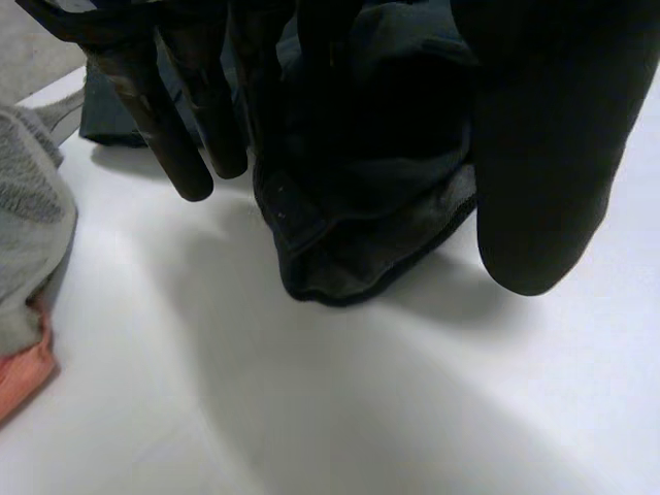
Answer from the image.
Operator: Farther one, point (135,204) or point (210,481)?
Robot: point (135,204)
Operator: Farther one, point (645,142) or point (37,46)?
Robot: point (37,46)
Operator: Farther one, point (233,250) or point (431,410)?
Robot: point (233,250)
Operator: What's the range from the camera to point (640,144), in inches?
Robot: around 6.3 in
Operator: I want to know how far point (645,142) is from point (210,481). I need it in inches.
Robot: around 7.8 in
